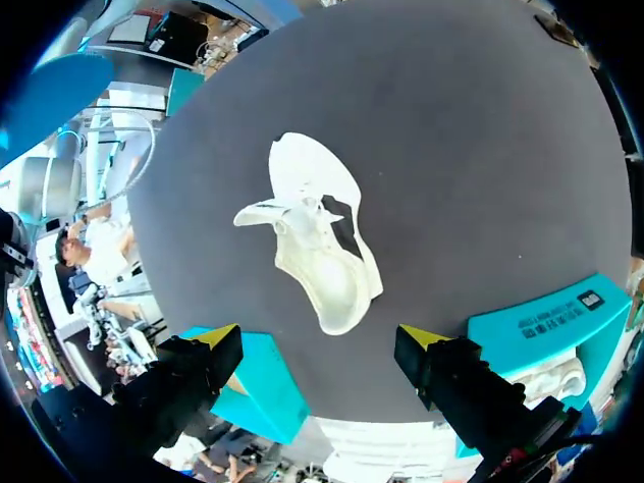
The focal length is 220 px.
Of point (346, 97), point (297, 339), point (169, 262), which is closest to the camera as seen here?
point (346, 97)

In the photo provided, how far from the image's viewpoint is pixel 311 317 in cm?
40.0

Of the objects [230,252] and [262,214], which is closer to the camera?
[262,214]

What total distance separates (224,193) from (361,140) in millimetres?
290

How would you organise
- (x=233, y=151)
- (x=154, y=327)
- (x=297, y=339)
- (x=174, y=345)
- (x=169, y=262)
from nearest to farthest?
1. (x=174, y=345)
2. (x=233, y=151)
3. (x=297, y=339)
4. (x=169, y=262)
5. (x=154, y=327)

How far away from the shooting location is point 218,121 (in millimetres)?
378

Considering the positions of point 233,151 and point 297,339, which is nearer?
point 233,151

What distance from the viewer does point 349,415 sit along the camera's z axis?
1.445ft

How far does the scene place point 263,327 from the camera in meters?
0.460

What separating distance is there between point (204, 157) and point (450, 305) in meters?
0.573

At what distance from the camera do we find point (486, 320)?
0.256 meters

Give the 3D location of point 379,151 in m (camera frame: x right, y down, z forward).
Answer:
(0.084, -0.132, 0.287)

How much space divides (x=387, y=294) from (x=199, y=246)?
45.0 centimetres

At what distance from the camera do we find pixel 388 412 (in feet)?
1.284

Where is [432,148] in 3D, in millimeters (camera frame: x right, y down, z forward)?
(157, -133, 257)

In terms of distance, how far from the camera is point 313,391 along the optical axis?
46.0 centimetres

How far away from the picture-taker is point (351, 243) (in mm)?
335

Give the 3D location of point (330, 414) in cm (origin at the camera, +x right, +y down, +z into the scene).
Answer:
(2.6, 48.6, 46.5)

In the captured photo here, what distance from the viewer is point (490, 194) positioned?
237 mm

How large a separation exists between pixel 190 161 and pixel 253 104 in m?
0.224

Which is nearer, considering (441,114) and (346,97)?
(441,114)

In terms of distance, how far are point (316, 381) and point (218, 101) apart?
0.695 metres

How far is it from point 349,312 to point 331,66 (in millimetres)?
381
